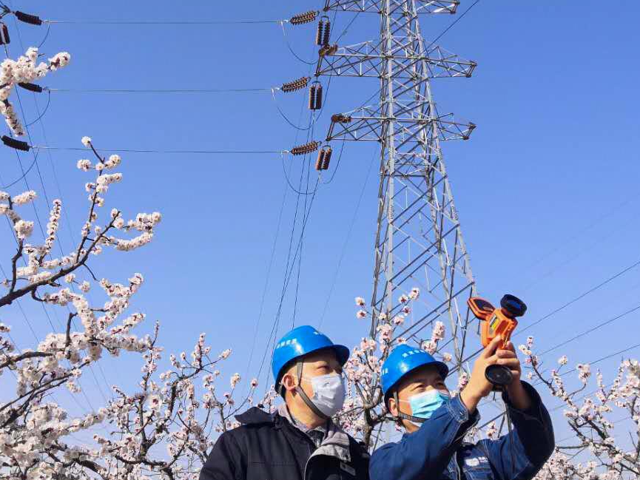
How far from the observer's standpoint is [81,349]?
4.37 metres

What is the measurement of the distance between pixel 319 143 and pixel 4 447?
371 inches

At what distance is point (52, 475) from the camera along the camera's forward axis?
5993 millimetres

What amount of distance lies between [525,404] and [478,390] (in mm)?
243

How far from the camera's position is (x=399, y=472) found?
7.06 ft

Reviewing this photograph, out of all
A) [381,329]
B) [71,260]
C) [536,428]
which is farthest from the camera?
[381,329]

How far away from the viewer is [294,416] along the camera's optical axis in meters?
2.48

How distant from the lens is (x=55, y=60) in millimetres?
3675

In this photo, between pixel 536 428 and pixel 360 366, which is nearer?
pixel 536 428

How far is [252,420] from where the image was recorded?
2398mm

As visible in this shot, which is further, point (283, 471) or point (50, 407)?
point (50, 407)

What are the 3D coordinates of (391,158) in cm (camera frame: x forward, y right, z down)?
(1043, 106, -121)

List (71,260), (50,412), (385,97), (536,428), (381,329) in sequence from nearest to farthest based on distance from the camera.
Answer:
(536,428)
(71,260)
(50,412)
(381,329)
(385,97)

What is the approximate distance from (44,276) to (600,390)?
19.7ft

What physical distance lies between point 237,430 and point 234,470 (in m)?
0.15

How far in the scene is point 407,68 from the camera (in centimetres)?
1129

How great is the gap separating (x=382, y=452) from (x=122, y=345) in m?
2.82

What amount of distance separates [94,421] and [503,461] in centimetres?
471

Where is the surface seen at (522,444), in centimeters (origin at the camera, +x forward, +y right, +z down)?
(225, 64, 65)

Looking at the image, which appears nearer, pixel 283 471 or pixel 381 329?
pixel 283 471

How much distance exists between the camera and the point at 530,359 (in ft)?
25.8

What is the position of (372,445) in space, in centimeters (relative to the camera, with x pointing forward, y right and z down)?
(706, 52, 207)

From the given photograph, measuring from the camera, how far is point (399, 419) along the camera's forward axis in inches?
98.7
